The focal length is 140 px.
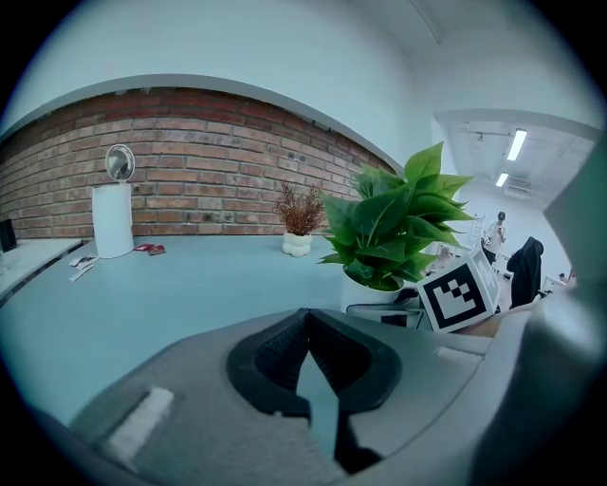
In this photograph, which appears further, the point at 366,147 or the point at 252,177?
the point at 366,147

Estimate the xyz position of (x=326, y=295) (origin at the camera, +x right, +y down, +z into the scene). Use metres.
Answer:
(0.050, 0.125, 0.307)

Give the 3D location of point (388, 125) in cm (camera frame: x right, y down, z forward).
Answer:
(63.8, -87.1, 82.2)

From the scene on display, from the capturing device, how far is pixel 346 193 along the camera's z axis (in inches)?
37.34

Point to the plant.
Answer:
(393,223)

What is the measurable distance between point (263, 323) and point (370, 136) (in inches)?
42.76

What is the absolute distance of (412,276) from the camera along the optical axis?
0.601ft

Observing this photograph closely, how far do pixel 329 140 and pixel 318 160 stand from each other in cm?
16.9

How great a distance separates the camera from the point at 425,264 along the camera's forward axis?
0.610 ft

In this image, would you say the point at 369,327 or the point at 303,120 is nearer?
the point at 369,327

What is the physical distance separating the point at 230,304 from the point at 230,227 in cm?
48.6

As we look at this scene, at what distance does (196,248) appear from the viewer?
0.432 m

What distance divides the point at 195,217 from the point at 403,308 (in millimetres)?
749

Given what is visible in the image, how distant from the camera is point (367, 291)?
0.189m

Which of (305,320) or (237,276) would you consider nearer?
(305,320)

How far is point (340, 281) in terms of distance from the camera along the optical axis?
376 mm

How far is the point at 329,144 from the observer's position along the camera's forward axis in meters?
0.775

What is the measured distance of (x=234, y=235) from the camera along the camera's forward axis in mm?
631
